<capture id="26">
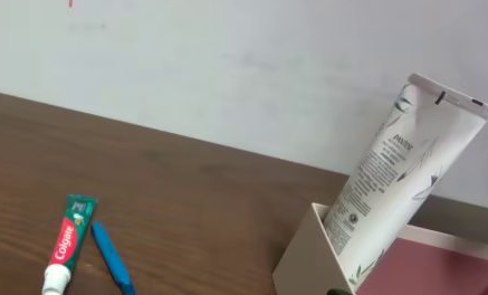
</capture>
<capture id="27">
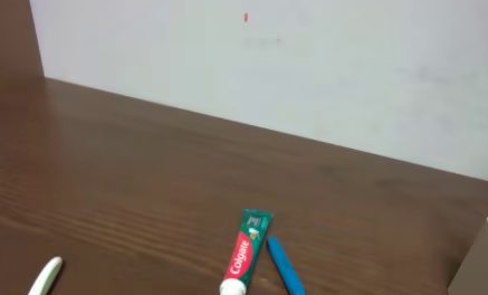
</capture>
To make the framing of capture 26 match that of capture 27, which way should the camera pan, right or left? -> Left.
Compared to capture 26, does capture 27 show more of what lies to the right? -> No.
